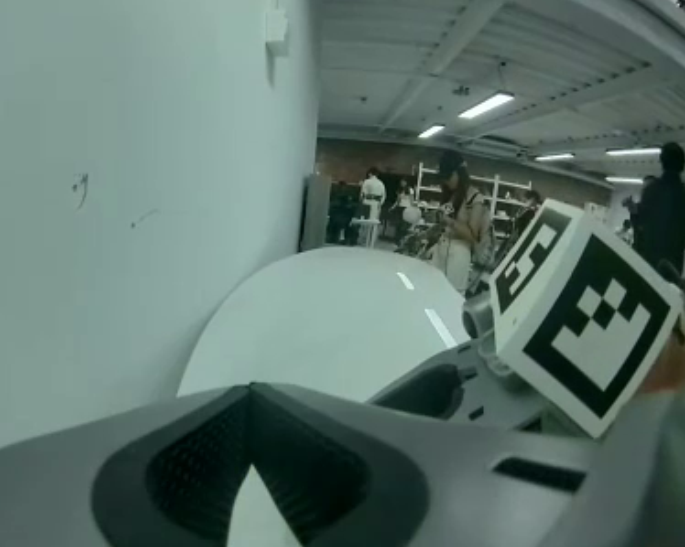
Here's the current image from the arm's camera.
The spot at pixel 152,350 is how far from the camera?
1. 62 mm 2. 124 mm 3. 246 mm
3.
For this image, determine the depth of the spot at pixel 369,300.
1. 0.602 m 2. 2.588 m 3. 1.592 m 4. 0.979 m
1.
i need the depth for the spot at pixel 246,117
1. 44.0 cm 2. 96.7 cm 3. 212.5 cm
1.
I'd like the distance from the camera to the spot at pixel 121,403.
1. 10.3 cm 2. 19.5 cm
2.
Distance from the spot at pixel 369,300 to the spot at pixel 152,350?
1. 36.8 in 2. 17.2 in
2.
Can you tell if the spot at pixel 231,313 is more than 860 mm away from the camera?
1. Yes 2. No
2.
